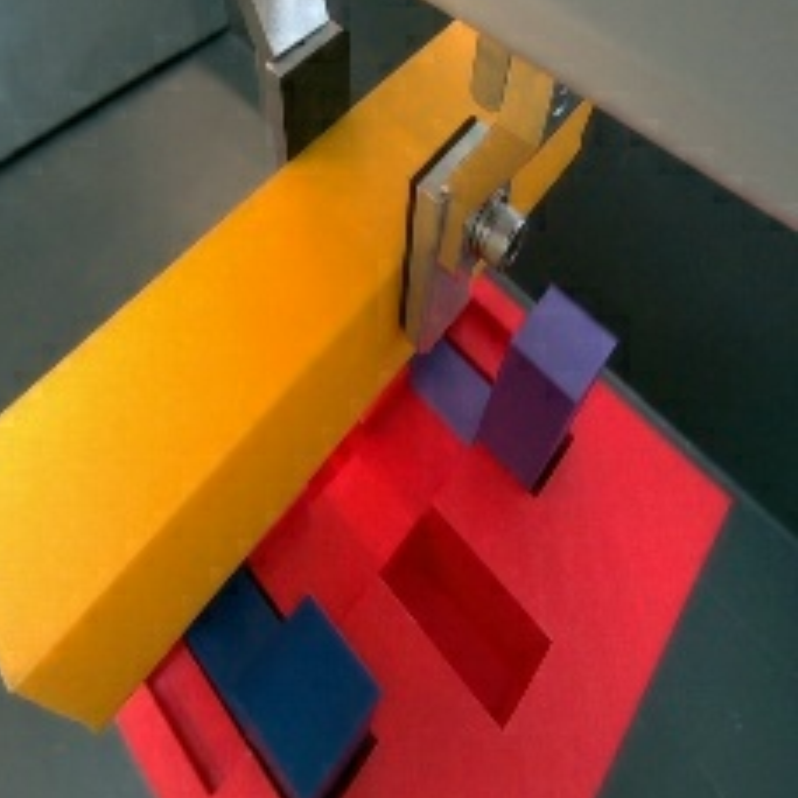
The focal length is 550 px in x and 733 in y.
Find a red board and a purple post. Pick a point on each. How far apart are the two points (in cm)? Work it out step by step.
Red board: at (589, 579), depth ≈ 22.3 cm
Purple post: at (551, 365), depth ≈ 20.1 cm
Difference across the image ≈ 7.0 cm
Depth difference = 22.3 - 20.1 = 2.2 cm
Total distance = √(difference across the image² + depth difference²) = √(7.0² + 2.2²) = 7.3 cm
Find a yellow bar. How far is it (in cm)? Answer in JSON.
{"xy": [89, 523], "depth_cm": 9.2}
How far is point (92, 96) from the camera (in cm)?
42.1
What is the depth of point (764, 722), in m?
0.254
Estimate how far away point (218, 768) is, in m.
0.196
